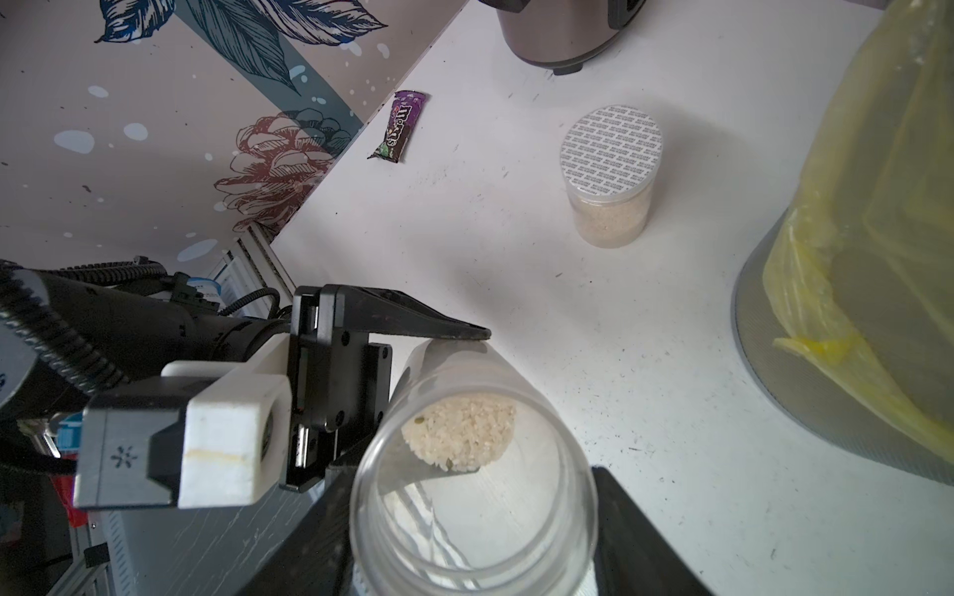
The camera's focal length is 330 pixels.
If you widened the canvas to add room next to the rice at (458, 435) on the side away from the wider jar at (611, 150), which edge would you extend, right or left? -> left
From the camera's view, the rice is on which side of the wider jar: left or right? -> left
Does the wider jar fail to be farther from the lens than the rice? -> no
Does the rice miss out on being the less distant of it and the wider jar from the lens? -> no
